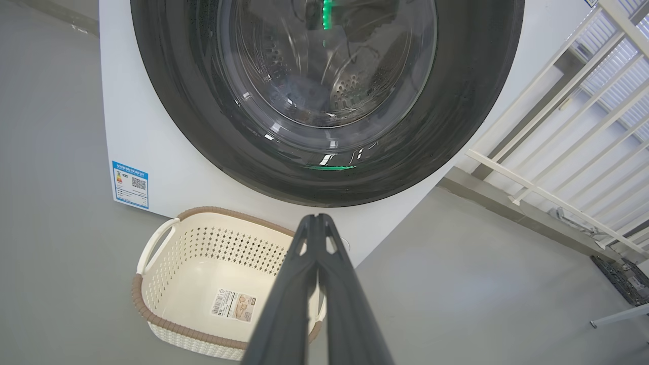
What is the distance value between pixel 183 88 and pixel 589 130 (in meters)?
1.79

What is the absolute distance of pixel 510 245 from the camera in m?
1.18

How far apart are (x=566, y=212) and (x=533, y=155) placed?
63.5 cm

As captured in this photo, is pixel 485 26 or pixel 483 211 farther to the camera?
pixel 483 211

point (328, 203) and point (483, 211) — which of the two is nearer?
point (328, 203)

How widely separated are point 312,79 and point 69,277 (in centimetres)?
51.0

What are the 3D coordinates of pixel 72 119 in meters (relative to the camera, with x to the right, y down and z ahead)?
(-0.655, -0.152, 0.614)

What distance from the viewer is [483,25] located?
271mm

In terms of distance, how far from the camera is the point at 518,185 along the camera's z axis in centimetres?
150.5

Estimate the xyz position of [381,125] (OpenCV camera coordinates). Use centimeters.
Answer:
(8.9, -7.9, 37.8)

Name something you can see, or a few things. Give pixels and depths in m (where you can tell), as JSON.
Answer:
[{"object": "white railing", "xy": [568, 152], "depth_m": 1.281}, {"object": "glass", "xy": [324, 61]}]

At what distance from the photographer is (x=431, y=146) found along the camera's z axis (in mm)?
361

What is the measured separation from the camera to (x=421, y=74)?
0.33 metres

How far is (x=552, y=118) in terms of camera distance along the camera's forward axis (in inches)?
47.40

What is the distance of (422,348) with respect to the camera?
0.56 meters

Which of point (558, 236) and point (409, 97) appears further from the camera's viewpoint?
point (558, 236)

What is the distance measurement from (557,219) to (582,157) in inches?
18.25

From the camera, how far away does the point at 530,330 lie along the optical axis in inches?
30.27
